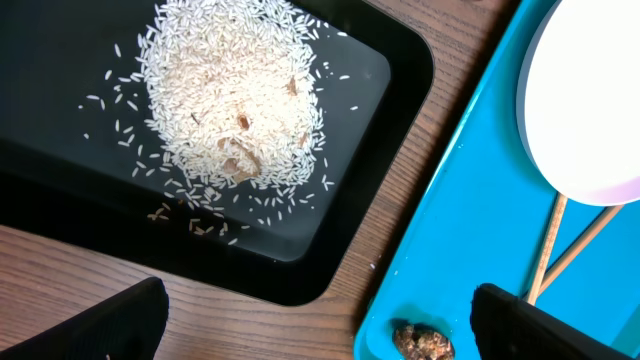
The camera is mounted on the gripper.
Could you estimate how far the black tray at pixel (76, 198) is from the fingertips of the gripper? Answer: The Euclidean distance from the gripper fingertips to the black tray at pixel (76, 198) is 19.3 cm.
